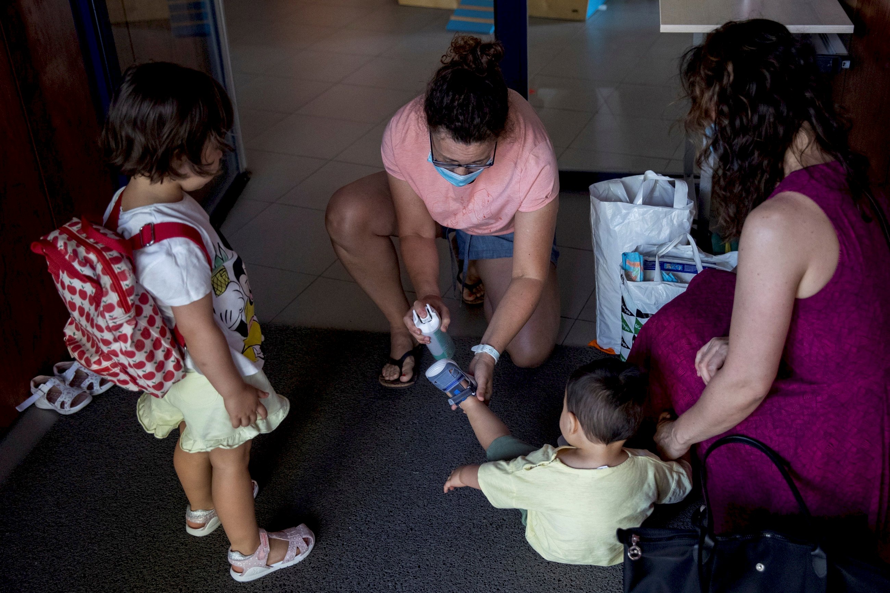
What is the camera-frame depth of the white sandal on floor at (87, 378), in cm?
214.6
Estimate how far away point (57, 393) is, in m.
2.09
